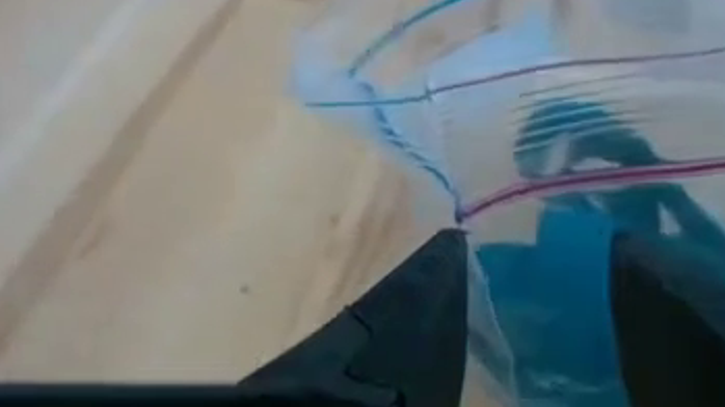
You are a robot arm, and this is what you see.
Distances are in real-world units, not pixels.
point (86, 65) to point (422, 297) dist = 28.0 centimeters
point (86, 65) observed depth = 31.8 centimeters
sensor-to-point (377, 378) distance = 6.3 centimeters
